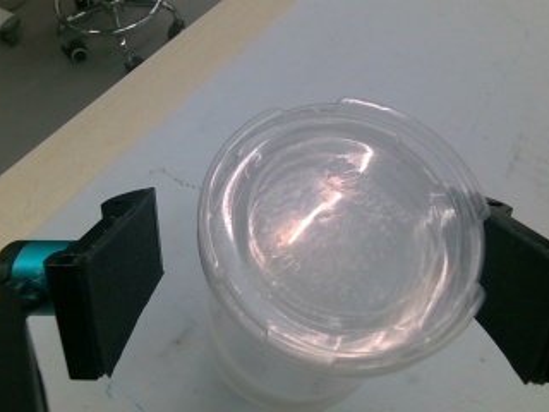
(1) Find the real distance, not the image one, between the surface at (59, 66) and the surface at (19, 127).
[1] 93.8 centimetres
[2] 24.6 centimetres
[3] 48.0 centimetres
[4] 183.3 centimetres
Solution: 2
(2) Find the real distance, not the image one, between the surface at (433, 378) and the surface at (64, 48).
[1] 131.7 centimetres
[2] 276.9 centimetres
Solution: 1
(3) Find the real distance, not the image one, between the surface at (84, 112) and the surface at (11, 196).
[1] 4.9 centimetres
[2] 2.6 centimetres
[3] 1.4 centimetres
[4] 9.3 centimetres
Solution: 4
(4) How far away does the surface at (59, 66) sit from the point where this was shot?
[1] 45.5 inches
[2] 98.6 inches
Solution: 1
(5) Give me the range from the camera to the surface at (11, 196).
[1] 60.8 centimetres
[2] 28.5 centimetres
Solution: 2
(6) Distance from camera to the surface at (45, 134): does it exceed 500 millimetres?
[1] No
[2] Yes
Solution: 2
